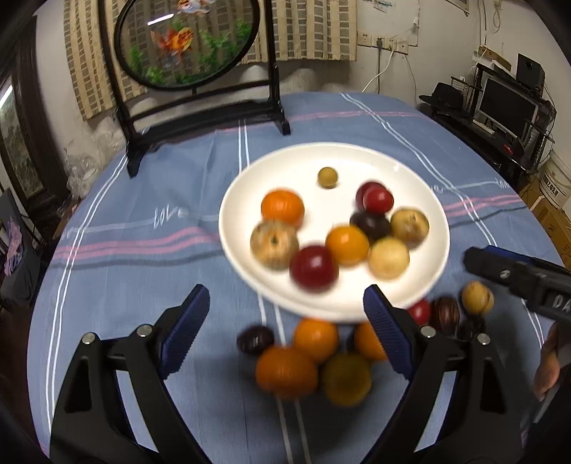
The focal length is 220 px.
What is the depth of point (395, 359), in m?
0.07
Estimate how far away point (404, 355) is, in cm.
6.3
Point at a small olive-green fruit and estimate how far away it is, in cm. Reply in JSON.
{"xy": [327, 177], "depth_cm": 26.9}
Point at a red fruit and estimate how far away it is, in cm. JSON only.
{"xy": [377, 201], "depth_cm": 19.8}
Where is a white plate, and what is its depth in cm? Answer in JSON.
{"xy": [321, 161], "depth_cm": 30.5}
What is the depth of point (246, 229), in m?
0.23
